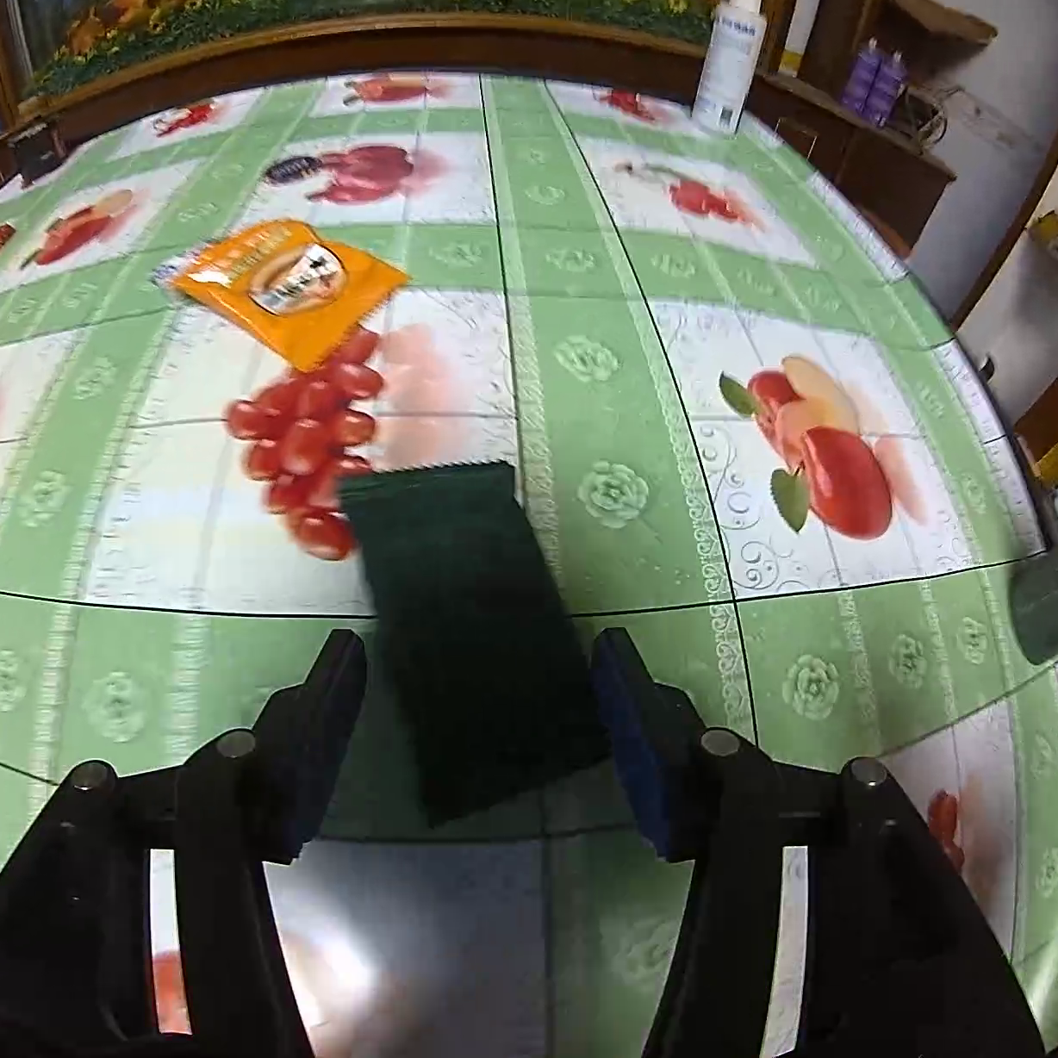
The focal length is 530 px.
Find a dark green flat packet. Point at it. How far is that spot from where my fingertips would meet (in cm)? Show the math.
Where the fingertips would meet: pixel (476, 641), depth ≈ 13.1 cm
Dark green flat packet: pixel (474, 637), depth ≈ 13.5 cm
Ahead = object depth − fingertip depth = 13.5 − 13.1 = 0.4 cm
Right of the fingertips ≈ -0.1 cm
Down from the fingertips ≈ 0.0 cm
Total distance = √(ahead² + right² + down²) = √(0.4² + (-0.1)² + 0.0²) = 0.4 cm
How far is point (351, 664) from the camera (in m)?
0.103
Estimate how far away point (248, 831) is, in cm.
5.9
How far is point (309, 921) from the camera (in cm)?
9.5
